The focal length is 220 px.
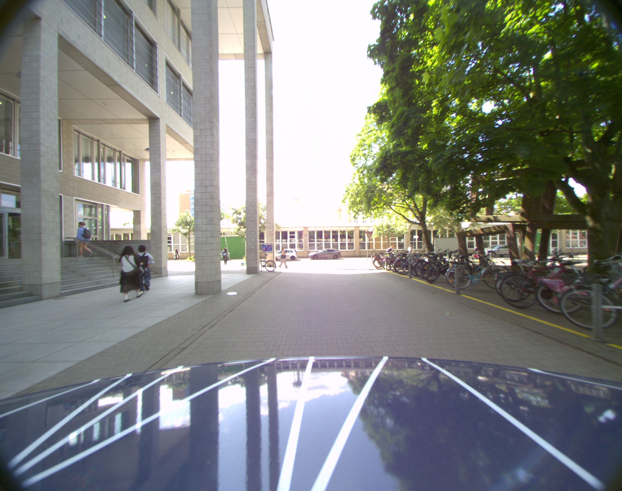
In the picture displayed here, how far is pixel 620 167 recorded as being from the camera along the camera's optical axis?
23.2ft

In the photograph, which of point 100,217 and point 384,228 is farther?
point 384,228

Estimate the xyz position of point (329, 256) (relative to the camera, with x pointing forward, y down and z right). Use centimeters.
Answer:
(2911, 110, 229)

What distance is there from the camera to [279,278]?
458 inches

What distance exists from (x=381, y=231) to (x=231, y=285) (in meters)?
22.8

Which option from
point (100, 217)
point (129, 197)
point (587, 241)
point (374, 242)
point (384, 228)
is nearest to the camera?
point (587, 241)

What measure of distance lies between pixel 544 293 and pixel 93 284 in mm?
14095

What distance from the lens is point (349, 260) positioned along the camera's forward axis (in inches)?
1076

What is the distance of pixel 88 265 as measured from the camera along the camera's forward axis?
1017cm

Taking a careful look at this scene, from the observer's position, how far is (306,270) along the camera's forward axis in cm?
1565

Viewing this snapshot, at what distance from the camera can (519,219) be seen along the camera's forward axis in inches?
362

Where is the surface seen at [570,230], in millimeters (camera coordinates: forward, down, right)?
(8028, -620, 9472)

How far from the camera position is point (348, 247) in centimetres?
3422

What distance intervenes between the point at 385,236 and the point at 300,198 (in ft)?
113

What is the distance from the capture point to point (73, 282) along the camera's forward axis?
849 centimetres

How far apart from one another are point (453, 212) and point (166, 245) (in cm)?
1444

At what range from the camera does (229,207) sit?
29.1m

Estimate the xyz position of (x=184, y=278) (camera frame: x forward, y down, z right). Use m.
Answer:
(12.37, 1.73, -7.25)

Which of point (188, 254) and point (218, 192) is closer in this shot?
point (218, 192)

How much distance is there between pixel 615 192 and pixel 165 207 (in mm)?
17967

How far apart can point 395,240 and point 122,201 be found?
3186 centimetres

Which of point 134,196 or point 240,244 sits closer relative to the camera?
point 134,196

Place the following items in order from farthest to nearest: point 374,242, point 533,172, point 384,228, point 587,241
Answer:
point 374,242 → point 384,228 → point 587,241 → point 533,172
